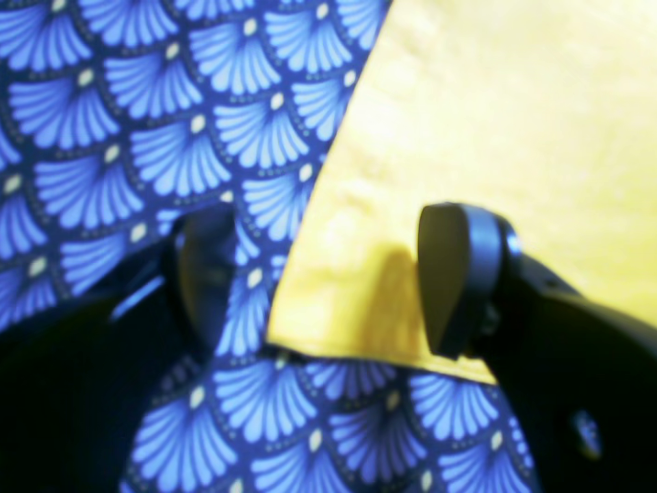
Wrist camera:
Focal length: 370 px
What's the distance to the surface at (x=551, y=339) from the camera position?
Roughly 6.8 centimeters

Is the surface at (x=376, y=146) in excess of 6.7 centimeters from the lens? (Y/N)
Y

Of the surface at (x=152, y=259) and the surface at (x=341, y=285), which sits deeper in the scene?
The surface at (x=341, y=285)

